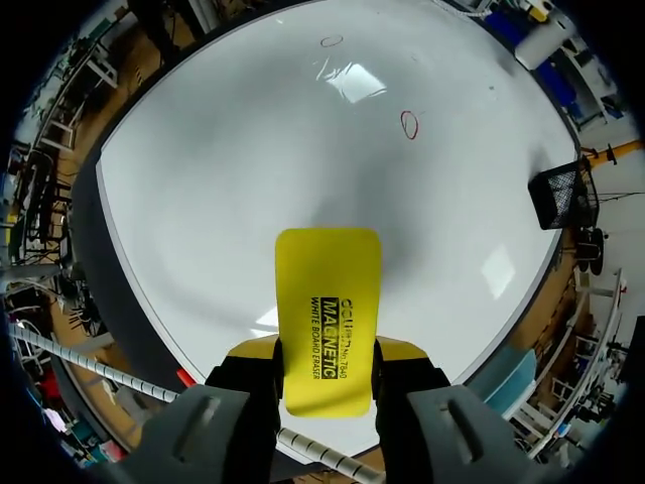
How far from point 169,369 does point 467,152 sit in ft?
1.38

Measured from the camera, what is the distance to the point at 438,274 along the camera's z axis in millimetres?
178

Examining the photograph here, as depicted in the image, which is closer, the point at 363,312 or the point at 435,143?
the point at 363,312

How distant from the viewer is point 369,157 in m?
0.18

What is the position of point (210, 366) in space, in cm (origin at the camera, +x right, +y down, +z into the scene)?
(-12.0, 12.2, 16.8)

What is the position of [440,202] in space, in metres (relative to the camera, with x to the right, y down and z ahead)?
(0.107, -0.042, 0.179)

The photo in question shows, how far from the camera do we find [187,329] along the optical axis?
0.550 ft

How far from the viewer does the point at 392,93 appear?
17.9cm

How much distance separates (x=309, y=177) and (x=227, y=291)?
0.12 meters

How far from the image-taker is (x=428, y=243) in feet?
0.58

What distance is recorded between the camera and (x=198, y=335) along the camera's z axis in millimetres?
168

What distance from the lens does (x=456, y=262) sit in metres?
0.18

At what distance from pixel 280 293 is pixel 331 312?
23 mm

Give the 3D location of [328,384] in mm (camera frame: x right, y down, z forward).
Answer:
(0, 66, 87)

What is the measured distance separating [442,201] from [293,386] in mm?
192

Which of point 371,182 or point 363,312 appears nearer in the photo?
point 363,312

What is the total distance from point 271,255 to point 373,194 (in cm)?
10.1

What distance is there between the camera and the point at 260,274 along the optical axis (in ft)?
0.56

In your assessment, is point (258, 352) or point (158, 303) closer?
point (258, 352)

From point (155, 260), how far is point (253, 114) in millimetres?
181

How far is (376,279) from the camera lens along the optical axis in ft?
0.29
